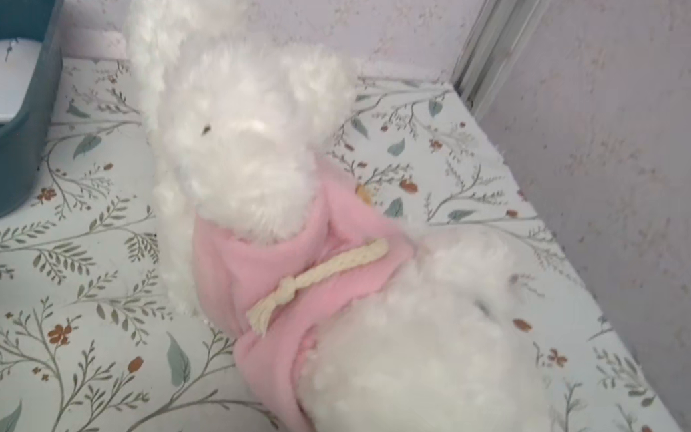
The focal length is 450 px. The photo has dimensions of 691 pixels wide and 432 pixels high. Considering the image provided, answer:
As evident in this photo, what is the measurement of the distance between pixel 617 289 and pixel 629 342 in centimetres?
4.1

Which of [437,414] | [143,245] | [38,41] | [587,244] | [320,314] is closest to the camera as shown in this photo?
[437,414]

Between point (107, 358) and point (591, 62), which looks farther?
point (591, 62)

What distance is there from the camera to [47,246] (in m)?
0.26

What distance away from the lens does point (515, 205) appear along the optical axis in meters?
0.43

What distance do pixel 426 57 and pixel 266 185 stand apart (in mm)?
495

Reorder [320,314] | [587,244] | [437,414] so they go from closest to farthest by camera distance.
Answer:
[437,414]
[320,314]
[587,244]

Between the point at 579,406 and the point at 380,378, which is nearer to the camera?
the point at 380,378

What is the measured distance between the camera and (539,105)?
52.4 cm

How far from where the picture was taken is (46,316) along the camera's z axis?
226mm

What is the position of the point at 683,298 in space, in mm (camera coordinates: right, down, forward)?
(233, 59, 384)

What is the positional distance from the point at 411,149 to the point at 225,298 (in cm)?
29.4

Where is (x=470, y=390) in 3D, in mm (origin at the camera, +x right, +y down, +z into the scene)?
(37, 52, 150)

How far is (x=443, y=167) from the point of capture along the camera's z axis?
1.443 ft

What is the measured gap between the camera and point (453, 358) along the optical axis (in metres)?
0.15

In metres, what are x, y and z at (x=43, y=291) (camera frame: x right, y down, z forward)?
(-0.182, 0.041, 0.236)

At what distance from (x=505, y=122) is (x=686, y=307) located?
25.1 centimetres

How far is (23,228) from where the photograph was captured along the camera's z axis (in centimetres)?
26.2

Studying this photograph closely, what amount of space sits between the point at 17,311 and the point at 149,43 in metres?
0.16

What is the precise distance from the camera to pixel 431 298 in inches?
6.80

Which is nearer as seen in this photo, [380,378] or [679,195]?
[380,378]

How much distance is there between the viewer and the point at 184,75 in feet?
0.47

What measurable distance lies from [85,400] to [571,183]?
0.45 m
